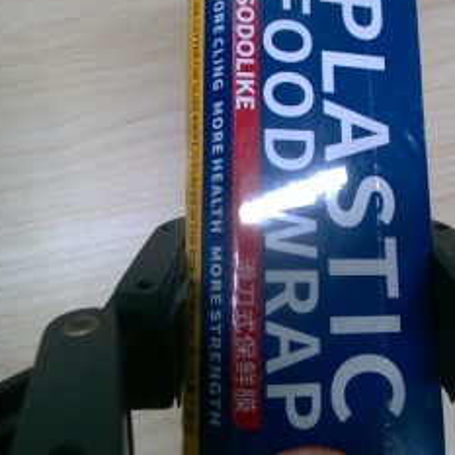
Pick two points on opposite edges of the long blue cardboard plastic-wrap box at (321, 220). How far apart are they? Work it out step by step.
Actual span ≈ 4.9 cm
Edges: (188, 220), (430, 220)
Span in pixels = 430 - 188 = 242 px
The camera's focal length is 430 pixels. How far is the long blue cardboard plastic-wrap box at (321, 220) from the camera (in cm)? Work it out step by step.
Depth = focal length * actual span / span in pixels = 430 * 4.9 / 242 = 8.7 cm
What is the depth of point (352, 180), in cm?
8.6
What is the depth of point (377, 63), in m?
0.09
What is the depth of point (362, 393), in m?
0.08
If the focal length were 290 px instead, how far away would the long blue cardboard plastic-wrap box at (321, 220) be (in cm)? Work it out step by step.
Depth = focal length * actual span / span in pixels = 290 * 4.9 / 242 = 5.9 cm
